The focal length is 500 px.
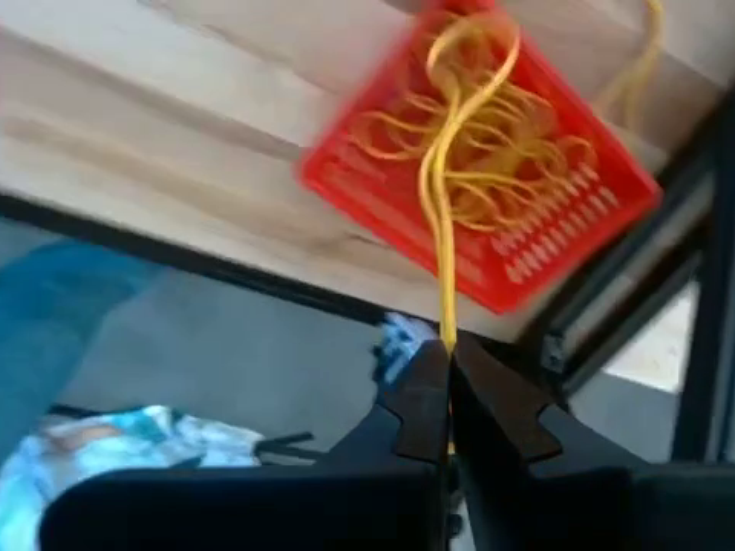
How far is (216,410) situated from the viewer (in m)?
1.81

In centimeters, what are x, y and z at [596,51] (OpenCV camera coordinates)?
(12.1, -11.9, 25.3)

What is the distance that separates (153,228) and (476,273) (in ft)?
0.67

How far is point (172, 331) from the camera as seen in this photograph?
1563 millimetres

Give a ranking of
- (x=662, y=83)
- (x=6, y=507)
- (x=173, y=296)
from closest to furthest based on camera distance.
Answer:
(x=662, y=83)
(x=173, y=296)
(x=6, y=507)

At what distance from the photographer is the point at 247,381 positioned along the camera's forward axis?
1717 millimetres

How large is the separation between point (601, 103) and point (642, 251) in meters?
0.11

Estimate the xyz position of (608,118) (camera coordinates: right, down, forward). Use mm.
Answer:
(139, -90, 275)

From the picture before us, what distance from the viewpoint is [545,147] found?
0.28m

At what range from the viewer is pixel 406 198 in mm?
293

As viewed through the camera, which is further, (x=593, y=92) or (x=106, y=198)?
(x=106, y=198)

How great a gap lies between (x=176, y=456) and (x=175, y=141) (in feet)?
5.70

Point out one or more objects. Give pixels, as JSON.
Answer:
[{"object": "red basket", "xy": [460, 106]}, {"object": "yellow rubber band", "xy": [446, 230]}]

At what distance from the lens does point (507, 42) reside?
221 millimetres

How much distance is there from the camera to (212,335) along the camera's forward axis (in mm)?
1578

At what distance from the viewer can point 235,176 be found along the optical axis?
29.9 centimetres

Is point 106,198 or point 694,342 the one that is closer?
point 694,342

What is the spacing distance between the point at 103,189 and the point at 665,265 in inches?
14.39
